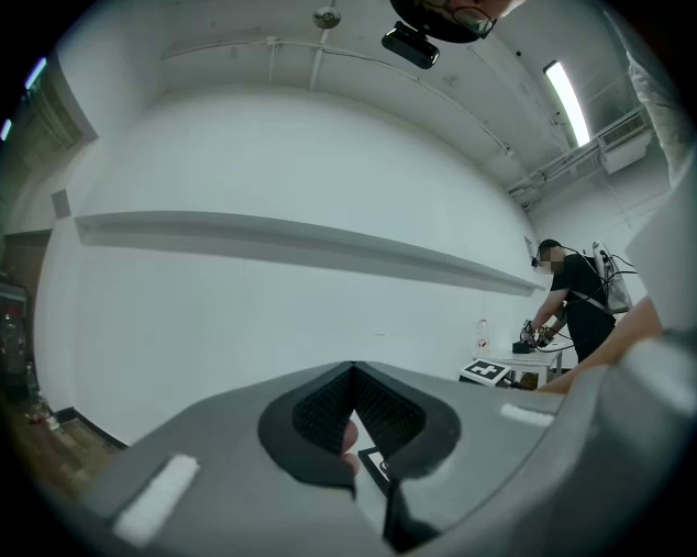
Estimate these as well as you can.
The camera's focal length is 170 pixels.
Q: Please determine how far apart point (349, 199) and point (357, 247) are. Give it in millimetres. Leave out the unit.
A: 260
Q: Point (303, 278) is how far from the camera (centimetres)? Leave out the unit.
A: 78.3
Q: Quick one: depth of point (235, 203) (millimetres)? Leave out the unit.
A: 601
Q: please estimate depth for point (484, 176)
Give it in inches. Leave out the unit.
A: 63.0
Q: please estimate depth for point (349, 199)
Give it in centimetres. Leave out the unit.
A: 78.2
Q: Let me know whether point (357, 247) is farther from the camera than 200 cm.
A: nope
